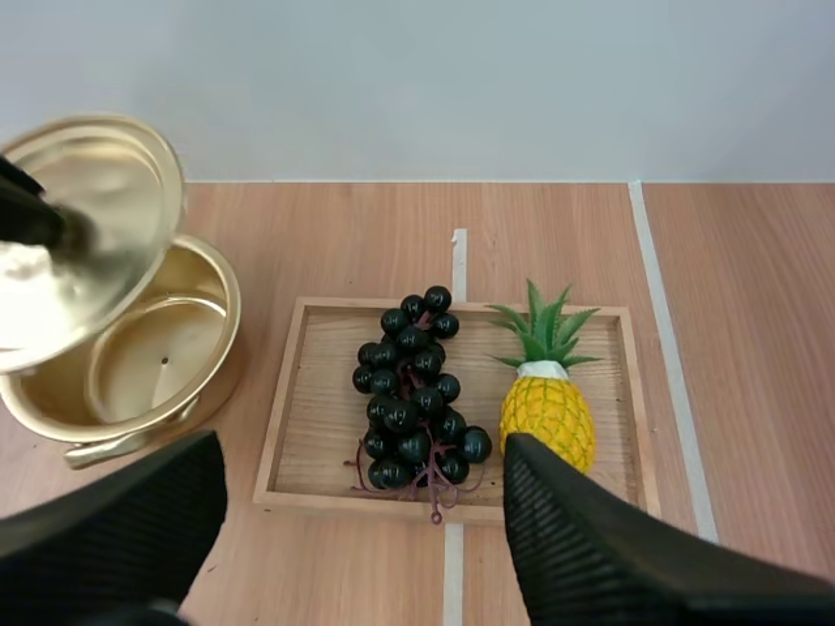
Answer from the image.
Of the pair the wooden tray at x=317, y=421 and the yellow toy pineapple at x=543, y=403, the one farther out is the wooden tray.
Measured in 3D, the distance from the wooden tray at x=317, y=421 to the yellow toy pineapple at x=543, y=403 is 0.16 meters.
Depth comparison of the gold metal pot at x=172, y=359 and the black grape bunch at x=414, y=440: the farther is the gold metal pot.
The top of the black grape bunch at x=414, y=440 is 0.07 meters above the table.
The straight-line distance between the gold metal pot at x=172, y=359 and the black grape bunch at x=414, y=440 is 0.22 meters.
